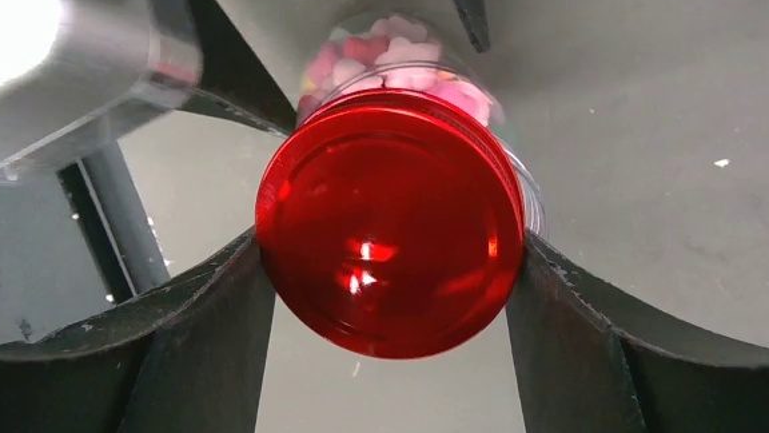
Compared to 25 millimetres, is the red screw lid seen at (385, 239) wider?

yep

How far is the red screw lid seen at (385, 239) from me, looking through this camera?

Close to 11.9 centimetres.

